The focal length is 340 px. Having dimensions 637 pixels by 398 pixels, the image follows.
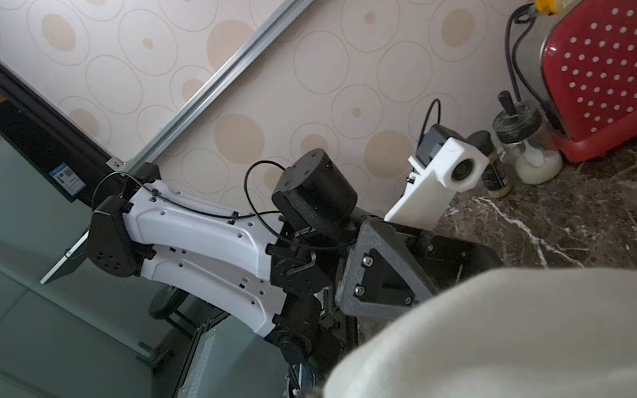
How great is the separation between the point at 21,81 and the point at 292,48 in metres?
0.525

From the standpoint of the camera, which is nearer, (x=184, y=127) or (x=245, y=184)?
(x=184, y=127)

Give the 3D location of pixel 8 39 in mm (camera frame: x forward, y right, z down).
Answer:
(644, -558, -268)

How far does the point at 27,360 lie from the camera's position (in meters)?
2.139

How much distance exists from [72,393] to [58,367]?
0.198 metres

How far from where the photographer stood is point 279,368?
2.168ft

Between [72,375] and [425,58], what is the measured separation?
2819 mm

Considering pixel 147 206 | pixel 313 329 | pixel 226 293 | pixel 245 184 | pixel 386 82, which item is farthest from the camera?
pixel 245 184

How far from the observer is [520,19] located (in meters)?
0.536

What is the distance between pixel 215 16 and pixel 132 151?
325 mm

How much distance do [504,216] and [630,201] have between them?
0.154m

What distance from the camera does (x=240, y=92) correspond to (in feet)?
2.214

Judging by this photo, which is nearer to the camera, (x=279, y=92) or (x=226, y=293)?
(x=226, y=293)

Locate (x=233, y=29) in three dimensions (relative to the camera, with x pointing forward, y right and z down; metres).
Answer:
(0.622, -0.150, -0.279)

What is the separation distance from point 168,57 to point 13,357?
94.15 inches

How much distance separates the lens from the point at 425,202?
288 millimetres

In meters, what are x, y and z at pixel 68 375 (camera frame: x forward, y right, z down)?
(2.285, -1.649, 1.093)

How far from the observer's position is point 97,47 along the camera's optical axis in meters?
0.646

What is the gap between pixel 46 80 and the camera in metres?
0.679

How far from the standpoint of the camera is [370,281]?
248 mm

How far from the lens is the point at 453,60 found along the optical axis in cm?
63.4

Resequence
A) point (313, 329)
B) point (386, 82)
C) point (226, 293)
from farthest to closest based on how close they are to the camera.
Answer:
point (386, 82), point (313, 329), point (226, 293)
